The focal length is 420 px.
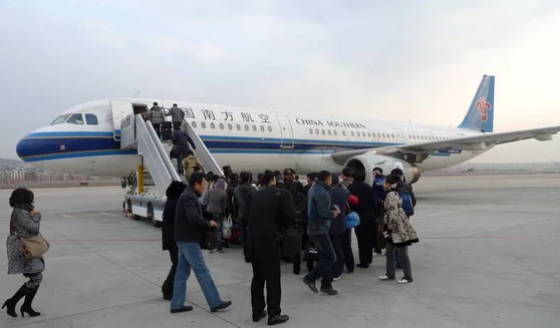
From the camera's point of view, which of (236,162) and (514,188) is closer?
(236,162)

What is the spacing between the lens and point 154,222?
11.4 m

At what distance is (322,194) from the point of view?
17.4 feet

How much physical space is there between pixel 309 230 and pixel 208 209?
2.86 meters

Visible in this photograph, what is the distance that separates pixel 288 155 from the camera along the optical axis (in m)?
17.3

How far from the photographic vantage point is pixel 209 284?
4646mm

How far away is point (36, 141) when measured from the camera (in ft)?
40.9

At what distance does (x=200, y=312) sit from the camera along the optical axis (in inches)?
184

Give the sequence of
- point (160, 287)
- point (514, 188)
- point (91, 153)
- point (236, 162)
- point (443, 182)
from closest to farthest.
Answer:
point (160, 287) → point (91, 153) → point (236, 162) → point (514, 188) → point (443, 182)

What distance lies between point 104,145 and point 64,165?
1.28 m

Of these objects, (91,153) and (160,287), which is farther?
(91,153)

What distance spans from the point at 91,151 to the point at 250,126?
5.80m

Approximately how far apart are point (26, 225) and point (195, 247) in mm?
1779

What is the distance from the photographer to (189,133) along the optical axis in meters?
12.6

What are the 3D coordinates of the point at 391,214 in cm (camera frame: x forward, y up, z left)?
(587, -69, -154)

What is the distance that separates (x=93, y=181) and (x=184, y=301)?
7294cm

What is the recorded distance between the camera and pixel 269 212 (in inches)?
178

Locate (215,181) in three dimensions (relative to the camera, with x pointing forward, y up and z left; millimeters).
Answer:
(8952, -362, 1371)

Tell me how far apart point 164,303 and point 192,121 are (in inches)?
401

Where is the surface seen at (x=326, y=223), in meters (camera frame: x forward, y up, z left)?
(5.42, -0.76, -0.60)

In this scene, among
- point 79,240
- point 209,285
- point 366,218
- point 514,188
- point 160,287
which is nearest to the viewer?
point 209,285

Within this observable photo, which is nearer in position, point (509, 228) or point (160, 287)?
point (160, 287)

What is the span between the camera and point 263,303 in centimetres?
449
